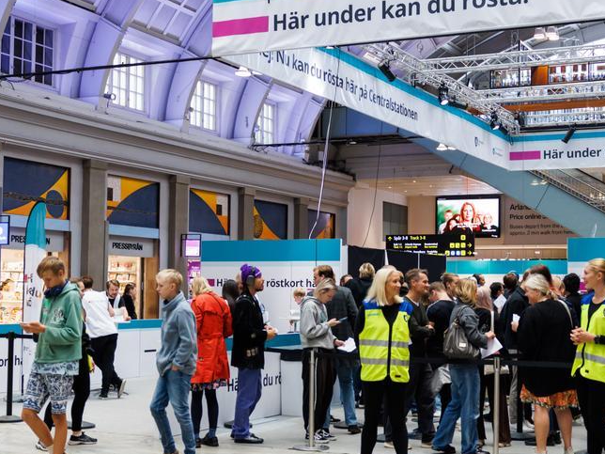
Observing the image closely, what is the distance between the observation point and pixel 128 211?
22808 millimetres

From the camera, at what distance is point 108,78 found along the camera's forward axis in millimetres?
22359

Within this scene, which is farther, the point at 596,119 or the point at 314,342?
the point at 596,119

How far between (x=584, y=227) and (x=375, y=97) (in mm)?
14102

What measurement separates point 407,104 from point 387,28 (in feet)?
17.1

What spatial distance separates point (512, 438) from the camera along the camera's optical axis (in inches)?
350

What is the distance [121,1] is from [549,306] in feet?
53.4

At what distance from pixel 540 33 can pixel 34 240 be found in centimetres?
919

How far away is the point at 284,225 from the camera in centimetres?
2938

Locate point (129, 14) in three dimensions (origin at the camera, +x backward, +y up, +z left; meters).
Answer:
(-21.34, 4.76, 3.88)

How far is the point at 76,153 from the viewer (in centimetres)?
2092

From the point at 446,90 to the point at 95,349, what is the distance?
8.10 m

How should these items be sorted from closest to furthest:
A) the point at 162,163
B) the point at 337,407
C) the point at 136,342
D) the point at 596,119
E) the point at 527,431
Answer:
the point at 527,431
the point at 337,407
the point at 136,342
the point at 596,119
the point at 162,163

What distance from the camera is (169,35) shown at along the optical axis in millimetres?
23641

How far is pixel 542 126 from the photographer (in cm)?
1814

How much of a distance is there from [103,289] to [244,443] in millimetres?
13575

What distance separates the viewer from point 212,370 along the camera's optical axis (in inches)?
315

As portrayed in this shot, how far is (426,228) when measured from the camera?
3656 cm

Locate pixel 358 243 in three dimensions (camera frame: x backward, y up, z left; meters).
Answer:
(-32.23, -0.58, -1.92)

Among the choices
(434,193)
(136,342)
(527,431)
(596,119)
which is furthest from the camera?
(434,193)

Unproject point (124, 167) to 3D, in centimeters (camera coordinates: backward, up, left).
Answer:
(-2258, 141, 423)

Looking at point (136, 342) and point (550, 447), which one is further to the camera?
point (136, 342)

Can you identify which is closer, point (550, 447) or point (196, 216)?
point (550, 447)
